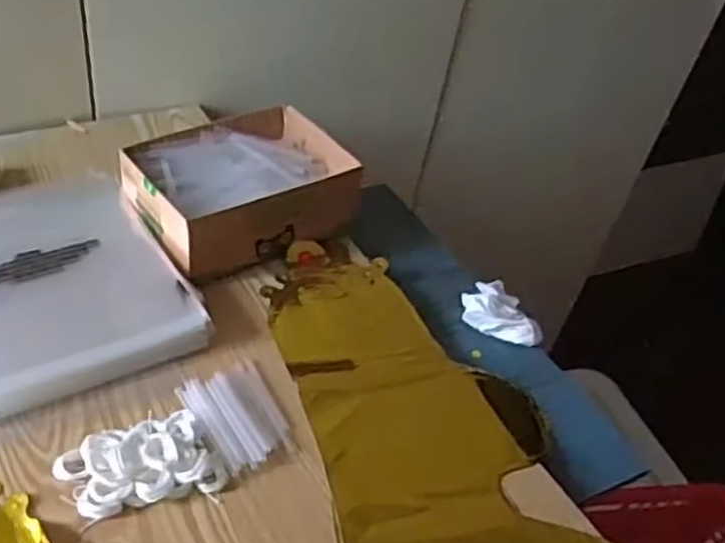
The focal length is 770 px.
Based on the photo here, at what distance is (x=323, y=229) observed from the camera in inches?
28.53

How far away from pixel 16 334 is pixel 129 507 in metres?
0.174

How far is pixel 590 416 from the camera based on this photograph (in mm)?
662

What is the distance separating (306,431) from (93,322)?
0.191m

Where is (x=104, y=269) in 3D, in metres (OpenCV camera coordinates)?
(-0.220, 0.000, 0.634)

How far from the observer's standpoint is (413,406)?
608mm

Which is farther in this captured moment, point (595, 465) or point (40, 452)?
point (595, 465)

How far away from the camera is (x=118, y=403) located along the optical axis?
0.555 metres

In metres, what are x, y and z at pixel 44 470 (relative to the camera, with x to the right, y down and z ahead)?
(-0.220, 0.138, 0.499)

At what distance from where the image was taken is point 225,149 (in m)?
0.711

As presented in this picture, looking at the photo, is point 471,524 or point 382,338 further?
point 382,338

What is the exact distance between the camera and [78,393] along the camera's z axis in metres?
0.555

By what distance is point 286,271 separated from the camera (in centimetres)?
70.3

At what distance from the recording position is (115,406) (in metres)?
0.552

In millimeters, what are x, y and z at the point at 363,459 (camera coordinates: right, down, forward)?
(-2, 139, 554)

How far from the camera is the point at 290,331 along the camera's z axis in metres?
0.646

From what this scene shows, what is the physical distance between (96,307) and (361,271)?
0.798ft

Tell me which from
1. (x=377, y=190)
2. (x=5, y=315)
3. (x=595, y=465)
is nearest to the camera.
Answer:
(x=5, y=315)

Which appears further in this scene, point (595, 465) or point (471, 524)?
point (595, 465)

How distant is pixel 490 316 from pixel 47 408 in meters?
0.382

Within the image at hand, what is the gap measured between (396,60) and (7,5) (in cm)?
48.6

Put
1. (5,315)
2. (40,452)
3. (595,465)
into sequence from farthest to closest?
(595,465), (5,315), (40,452)

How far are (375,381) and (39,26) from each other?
49.4cm
